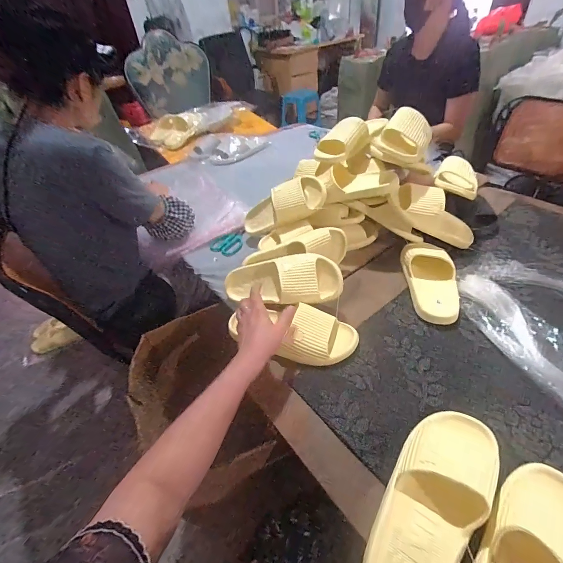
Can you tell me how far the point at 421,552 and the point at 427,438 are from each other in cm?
12.5

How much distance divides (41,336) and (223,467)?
4.934ft

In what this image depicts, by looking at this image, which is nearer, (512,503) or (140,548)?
(140,548)

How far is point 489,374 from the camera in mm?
528

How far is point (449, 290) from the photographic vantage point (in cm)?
65.8

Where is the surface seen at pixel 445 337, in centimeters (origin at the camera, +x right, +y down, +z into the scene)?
(31.0, 10.7, 59.3)

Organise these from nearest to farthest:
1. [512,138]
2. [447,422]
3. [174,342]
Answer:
1. [447,422]
2. [174,342]
3. [512,138]

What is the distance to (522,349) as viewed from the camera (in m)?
0.54

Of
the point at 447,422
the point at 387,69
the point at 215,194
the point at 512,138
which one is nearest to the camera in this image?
the point at 447,422

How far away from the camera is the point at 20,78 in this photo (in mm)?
640

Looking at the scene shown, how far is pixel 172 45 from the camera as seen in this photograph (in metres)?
1.54

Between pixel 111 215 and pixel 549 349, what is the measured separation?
0.98 metres

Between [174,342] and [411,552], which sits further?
[174,342]

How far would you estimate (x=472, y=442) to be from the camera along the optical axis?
428mm

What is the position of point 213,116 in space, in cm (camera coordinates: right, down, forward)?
(-31.6, -76.2, 144.3)

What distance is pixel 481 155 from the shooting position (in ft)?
7.44

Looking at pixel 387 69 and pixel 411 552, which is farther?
pixel 387 69

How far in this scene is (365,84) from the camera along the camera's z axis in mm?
2069

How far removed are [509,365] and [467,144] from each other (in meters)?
2.25

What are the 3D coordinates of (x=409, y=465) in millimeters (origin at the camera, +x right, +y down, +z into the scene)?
(165, 237, 404)

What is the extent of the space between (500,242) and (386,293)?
12.92 inches

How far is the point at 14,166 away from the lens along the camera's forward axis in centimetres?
72.0

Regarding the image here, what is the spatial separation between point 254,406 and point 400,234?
0.52 m
